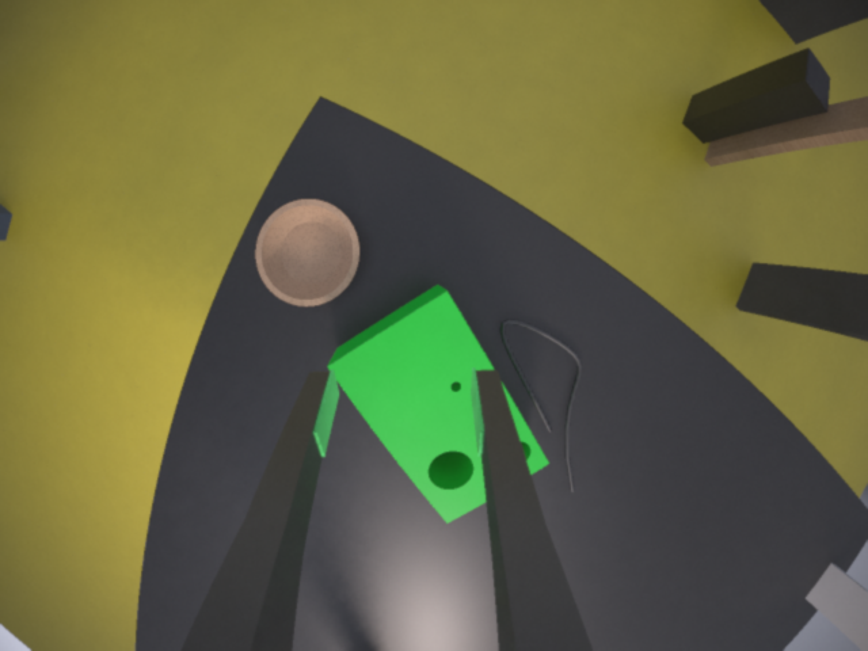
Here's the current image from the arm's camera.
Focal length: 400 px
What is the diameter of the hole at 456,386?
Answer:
0.8 centimetres.
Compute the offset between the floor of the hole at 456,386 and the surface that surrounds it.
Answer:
1.5 centimetres.
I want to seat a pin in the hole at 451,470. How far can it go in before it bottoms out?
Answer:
5.3 centimetres.
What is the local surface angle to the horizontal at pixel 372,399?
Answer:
0 deg.
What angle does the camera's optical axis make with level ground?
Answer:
78 deg.
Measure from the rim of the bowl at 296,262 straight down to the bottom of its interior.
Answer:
1.8 centimetres.
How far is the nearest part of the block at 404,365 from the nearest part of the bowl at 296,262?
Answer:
3.6 centimetres.
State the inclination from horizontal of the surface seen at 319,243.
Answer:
0 deg.
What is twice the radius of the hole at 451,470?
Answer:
3.6 centimetres.
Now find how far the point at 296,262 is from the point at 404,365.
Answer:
12.2 centimetres.
